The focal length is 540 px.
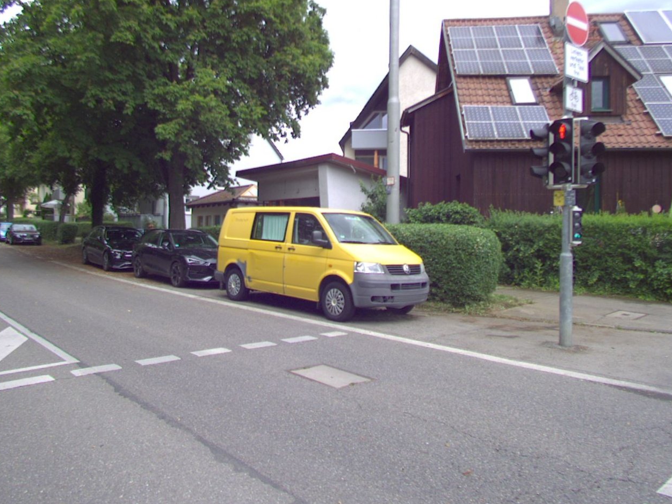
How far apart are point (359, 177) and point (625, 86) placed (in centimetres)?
955

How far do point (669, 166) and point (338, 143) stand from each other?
21.6 metres

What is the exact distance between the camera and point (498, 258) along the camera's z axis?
1086cm

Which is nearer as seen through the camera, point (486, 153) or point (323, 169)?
point (486, 153)

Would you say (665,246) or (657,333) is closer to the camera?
(657,333)

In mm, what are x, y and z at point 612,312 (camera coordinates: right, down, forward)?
(5157, 1097, 10538)

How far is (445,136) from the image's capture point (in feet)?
64.8

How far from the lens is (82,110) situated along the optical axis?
17.7m

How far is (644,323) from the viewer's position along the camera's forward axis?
9716 millimetres

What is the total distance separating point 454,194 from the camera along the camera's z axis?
1949 cm

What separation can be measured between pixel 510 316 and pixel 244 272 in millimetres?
5160

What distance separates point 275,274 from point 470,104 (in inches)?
383

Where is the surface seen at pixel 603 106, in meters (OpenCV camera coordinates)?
(7.90, -4.21, 16.34)

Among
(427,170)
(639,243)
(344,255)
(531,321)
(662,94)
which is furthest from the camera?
(427,170)

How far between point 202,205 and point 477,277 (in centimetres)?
2616

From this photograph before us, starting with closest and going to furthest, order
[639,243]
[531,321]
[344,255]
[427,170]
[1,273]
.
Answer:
[344,255], [531,321], [639,243], [1,273], [427,170]

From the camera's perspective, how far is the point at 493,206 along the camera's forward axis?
51.6ft

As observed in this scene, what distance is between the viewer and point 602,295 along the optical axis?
506 inches

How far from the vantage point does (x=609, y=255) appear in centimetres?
1297

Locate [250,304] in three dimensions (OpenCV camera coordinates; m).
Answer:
(-1.70, 1.01, 10.51)

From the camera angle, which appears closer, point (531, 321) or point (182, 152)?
point (531, 321)

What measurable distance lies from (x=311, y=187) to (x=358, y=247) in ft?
44.1

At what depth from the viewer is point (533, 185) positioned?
622 inches
